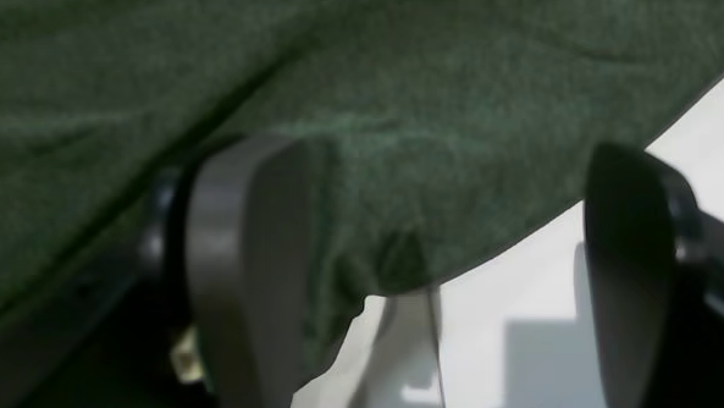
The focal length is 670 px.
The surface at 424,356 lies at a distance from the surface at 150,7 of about 0.145 m.
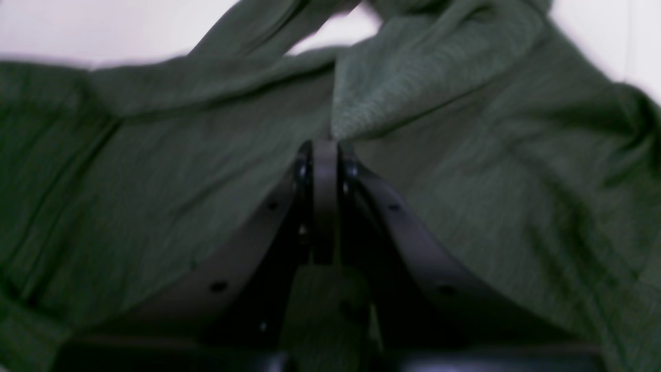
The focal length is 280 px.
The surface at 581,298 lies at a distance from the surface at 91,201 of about 0.347 m.
